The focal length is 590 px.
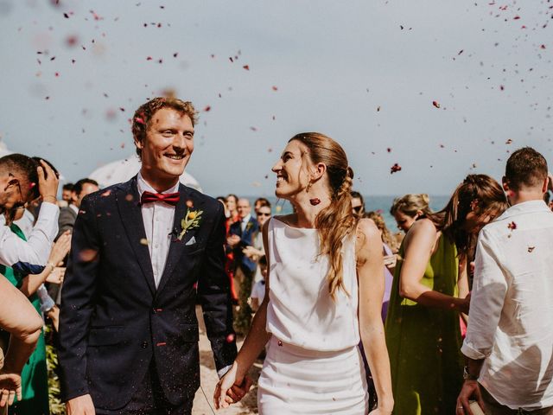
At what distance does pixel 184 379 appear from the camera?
3125 millimetres

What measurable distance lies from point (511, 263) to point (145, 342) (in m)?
2.00

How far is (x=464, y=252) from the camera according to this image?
424 centimetres

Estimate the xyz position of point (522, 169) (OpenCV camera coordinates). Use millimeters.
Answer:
(1407, -220, 3389)

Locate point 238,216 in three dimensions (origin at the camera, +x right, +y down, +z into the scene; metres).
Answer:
(-0.71, 0.17, 11.00)

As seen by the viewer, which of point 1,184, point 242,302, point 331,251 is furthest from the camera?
point 242,302

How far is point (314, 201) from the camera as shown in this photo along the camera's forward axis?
3.17m

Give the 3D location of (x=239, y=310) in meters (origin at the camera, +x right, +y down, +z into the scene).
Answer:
(-0.64, 1.80, 10.32)

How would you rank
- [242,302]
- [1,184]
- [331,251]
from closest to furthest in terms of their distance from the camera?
[331,251] → [1,184] → [242,302]

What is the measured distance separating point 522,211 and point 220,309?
177 centimetres

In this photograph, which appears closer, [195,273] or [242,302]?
[195,273]

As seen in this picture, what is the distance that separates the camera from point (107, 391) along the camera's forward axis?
3000mm

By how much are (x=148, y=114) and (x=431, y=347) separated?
238 cm

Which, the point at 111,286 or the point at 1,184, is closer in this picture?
the point at 111,286

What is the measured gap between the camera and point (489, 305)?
322 cm

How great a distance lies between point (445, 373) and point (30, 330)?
266 cm

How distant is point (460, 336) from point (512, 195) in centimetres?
113

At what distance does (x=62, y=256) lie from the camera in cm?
454

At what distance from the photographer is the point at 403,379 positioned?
157 inches

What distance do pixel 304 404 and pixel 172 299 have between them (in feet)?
2.81

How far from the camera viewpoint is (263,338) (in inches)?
128

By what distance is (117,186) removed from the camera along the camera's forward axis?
3.23 m
